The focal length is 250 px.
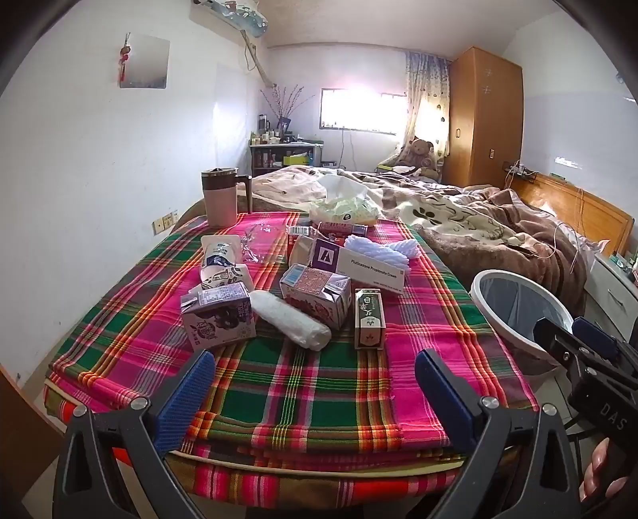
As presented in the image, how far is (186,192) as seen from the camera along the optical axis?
59.27 inches

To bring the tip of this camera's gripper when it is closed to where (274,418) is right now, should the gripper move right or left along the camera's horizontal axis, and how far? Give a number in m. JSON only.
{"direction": "left", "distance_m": 0.033}

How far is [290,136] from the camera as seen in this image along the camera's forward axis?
2349mm

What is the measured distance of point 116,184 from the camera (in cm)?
88.7

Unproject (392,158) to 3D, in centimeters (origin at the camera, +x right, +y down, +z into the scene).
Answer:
(81.3, -131.7, 233.7)

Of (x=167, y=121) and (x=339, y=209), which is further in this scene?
(x=167, y=121)

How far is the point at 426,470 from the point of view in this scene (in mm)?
130

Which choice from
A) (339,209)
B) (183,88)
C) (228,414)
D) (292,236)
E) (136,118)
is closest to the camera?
(228,414)

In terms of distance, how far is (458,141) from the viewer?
1.873 metres

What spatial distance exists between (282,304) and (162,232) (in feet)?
4.873

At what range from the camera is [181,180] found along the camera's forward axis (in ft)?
4.653

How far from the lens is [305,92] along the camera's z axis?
2.233 meters

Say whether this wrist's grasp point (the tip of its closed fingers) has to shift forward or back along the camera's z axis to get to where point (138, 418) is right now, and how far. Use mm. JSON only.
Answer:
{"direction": "back", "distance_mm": 77}

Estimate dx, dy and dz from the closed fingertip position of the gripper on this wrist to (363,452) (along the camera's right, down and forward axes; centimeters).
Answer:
(3.3, 8.8, 1.1)

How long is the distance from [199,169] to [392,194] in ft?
4.733

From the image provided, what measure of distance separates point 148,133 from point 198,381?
158.0 cm

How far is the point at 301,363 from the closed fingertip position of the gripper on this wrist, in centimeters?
10.5

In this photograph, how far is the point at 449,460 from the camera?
134 millimetres

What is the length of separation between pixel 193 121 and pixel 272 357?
1.857 metres

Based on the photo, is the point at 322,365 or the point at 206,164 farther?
the point at 206,164

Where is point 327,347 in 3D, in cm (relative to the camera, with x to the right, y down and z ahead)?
(1.0, 6.8, 24.3)

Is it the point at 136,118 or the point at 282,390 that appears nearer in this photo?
the point at 282,390

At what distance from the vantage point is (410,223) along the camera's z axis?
790 millimetres

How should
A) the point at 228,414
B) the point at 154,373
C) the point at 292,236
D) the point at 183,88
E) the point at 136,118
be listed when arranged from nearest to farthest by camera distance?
1. the point at 228,414
2. the point at 154,373
3. the point at 292,236
4. the point at 136,118
5. the point at 183,88

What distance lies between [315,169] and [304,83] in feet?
5.183

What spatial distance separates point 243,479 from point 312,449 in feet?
0.186

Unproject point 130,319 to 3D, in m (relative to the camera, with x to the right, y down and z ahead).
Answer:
(-0.244, 0.052, 0.252)
